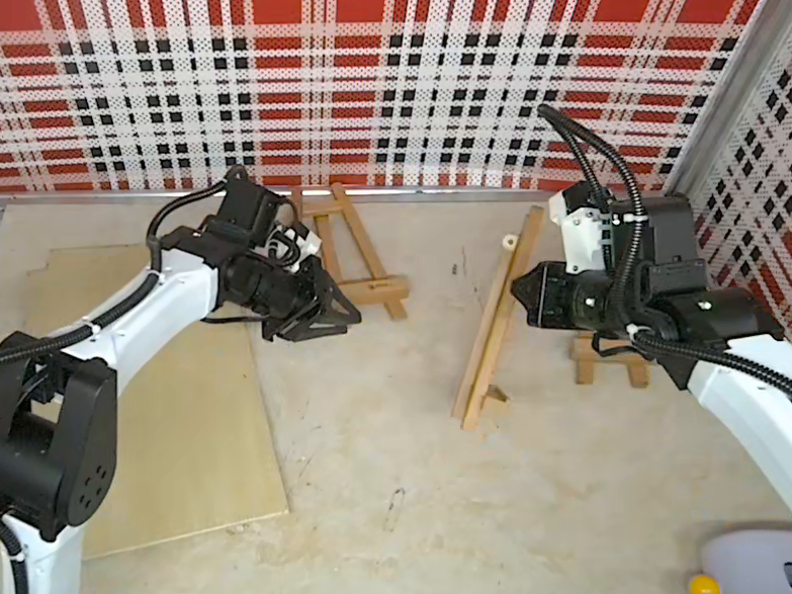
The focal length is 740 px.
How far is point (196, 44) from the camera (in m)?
1.066
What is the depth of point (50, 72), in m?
1.093
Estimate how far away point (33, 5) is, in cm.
100.9
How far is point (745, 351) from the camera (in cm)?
53.1
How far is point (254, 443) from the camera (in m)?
0.930
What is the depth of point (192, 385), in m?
0.989
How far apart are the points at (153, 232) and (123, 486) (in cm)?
33.0
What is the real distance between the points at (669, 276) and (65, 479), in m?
0.501
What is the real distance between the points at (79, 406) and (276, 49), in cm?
70.3
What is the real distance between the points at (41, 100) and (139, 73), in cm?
16.0
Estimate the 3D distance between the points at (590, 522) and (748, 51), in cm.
68.7
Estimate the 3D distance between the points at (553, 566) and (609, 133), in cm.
69.0
